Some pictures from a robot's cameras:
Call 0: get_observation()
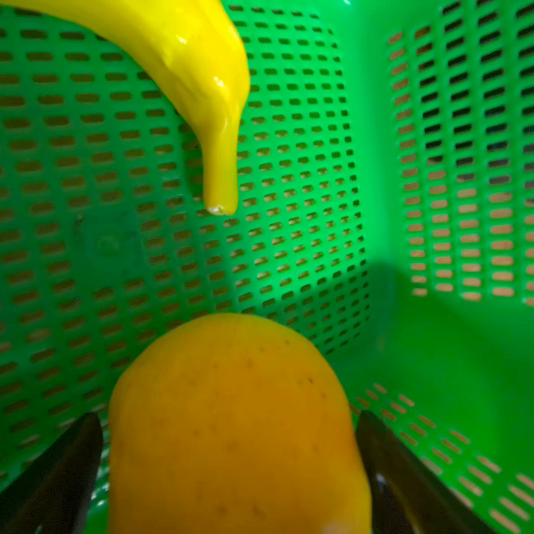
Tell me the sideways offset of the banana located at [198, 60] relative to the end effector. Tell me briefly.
Looks like 0.8 cm to the left.
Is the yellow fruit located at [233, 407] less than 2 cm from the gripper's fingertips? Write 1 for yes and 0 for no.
0
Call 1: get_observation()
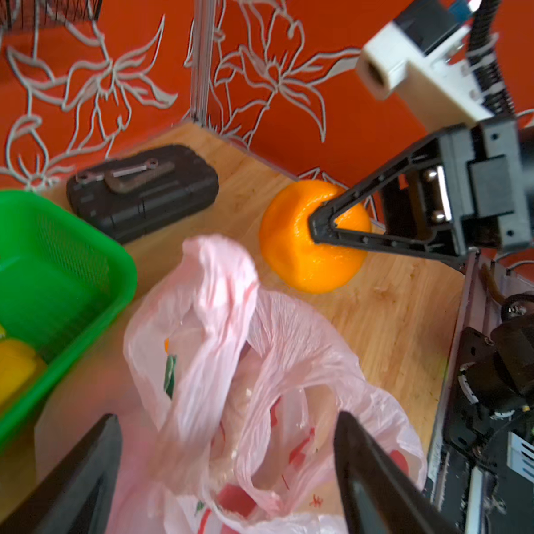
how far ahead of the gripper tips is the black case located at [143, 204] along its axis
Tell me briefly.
Around 40.3 cm to go.
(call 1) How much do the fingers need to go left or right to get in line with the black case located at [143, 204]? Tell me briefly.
Maybe 12.5 cm to the left.
